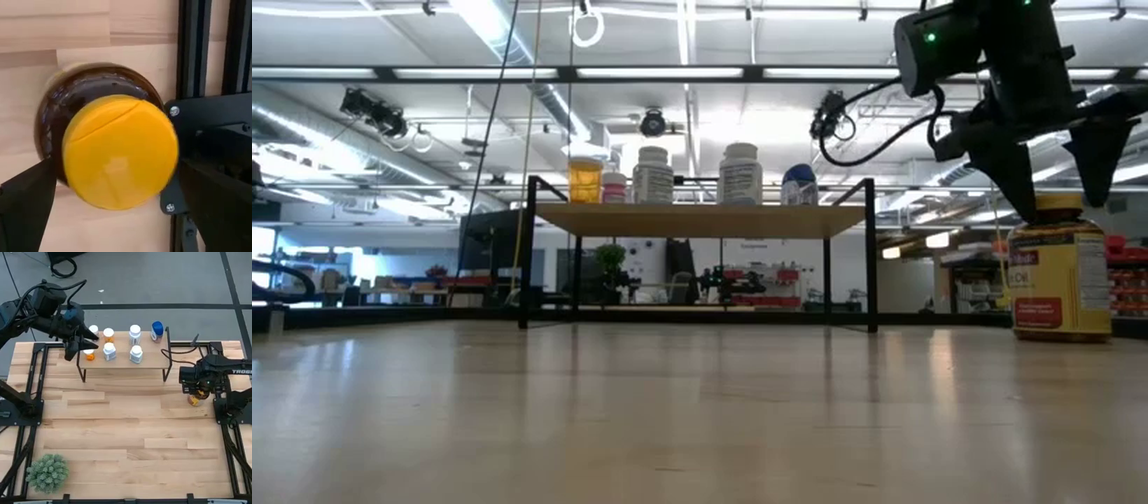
> distance camera the yellow cap at (118, 150)
Use m. Round it. Use a full sentence.
The yellow cap at (118, 150) sits 0.09 m from the camera.
> I want to know how far the point at (78, 56) is from the camera. Use m. Round it. Use a full sentence.
Looking through the camera, the point at (78, 56) is about 0.20 m away.
> What's the 3D distance the yellow cap at (118, 150) to the point at (78, 56)? Use m. Round it. Use a full sentence.
A string stretched from the yellow cap at (118, 150) to the point at (78, 56) would measure 0.14 m.
> Give me the depth of the point at (199, 182). Use m. Round it. Use a full sentence.
The point at (199, 182) is at a depth of 0.09 m.
